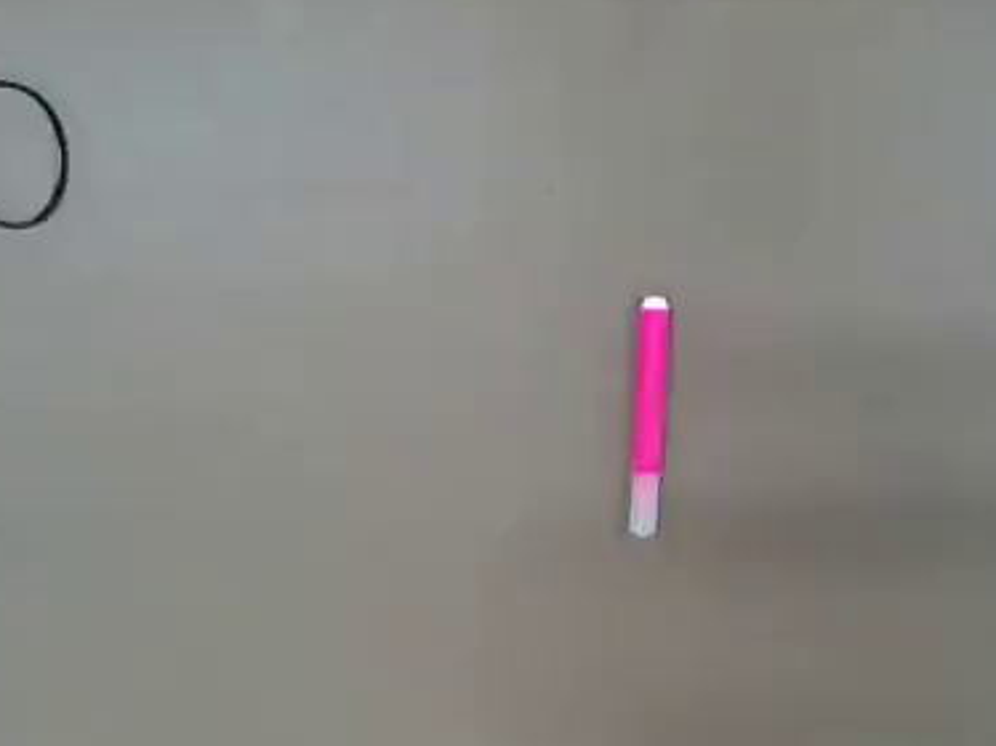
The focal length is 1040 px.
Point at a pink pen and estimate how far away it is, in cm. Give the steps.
Pixel: (653, 411)
Edge pixels: (644, 537), (654, 297)
Size in the image = sqrt((654 - 644)**2 + (537 - 297)**2) = 240 px
Actual size ~ 13.5 cm
Depth = focal length * actual size / size in the image = 1040 * 13.5 / 240 = 58.5 cm
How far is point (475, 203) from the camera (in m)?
0.561
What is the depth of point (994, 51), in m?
0.542
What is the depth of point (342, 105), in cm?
55.2
